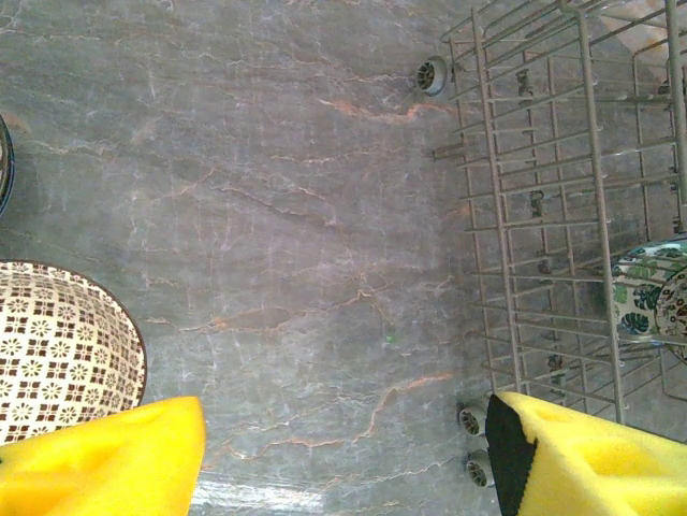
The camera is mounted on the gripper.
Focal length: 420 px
the depth at the spot at (175, 165)? Report lengths in cm. Tell me briefly.
Answer:
Depth: 29.8 cm.
Camera distance of the spot at (355, 187)? Report lengths in cm. Tell me briefly.
Answer:
37.1 cm from the camera.
How far is the spot at (278, 17) from where the picture was taken? Report lengths in cm. Answer in a sentence.
Answer:
That's 33.9 cm.
Of the spot at (260, 301) and the spot at (514, 170), is the latter farther from the camera? Answer yes or no.
Answer:
yes
Find the depth of the spot at (463, 140). Report lengths in cm. Answer in a sentence.
Answer:
The camera is 43.4 cm from the spot at (463, 140).
